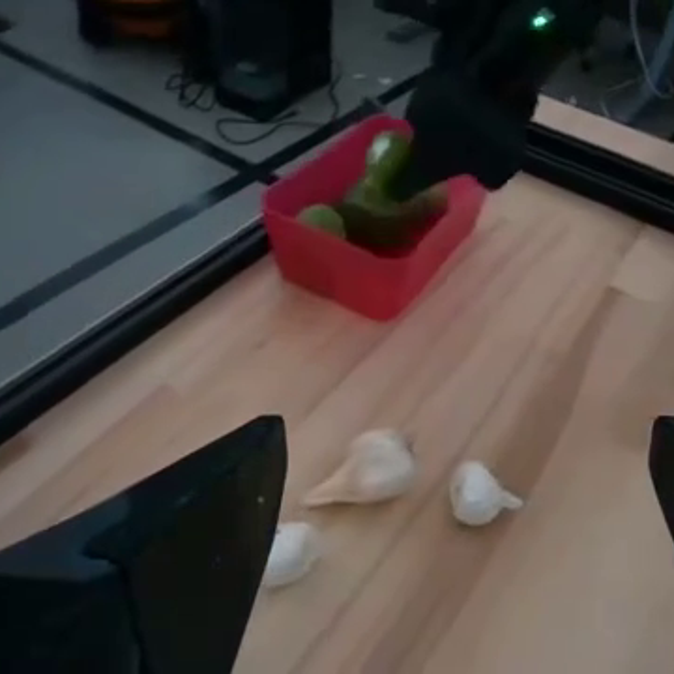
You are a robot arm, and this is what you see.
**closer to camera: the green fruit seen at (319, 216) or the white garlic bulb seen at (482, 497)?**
the white garlic bulb

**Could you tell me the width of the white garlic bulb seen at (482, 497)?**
around 3.2 centimeters

